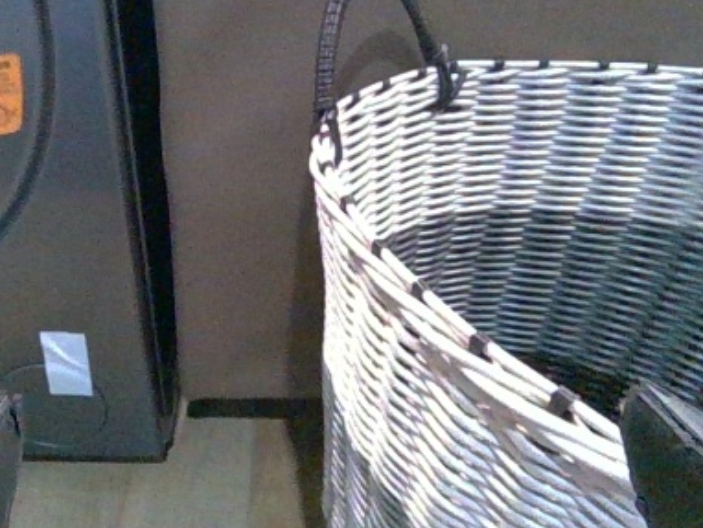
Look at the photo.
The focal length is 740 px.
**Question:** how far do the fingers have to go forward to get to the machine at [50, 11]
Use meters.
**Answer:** roughly 0.403 m

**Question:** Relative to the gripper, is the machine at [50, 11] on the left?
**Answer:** yes

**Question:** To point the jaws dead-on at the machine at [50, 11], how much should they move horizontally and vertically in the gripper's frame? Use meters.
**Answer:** left by 0.133 m; down by 0.038 m

